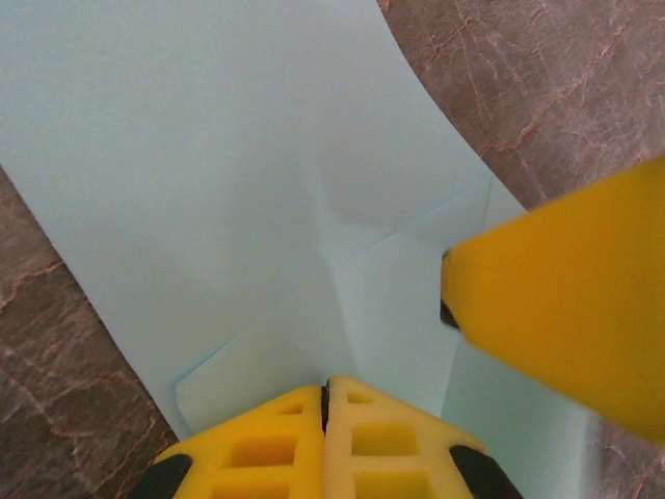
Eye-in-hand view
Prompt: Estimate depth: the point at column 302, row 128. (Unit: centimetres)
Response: Looks like 9.6 cm.

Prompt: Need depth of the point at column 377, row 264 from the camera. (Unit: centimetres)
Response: About 10.6 cm.

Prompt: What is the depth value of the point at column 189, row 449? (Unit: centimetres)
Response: Looks like 6.5 cm.

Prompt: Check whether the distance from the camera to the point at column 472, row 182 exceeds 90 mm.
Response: yep

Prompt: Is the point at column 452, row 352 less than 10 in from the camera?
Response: yep

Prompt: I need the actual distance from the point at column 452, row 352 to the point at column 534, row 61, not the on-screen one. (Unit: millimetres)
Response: Somewhere around 106 mm.

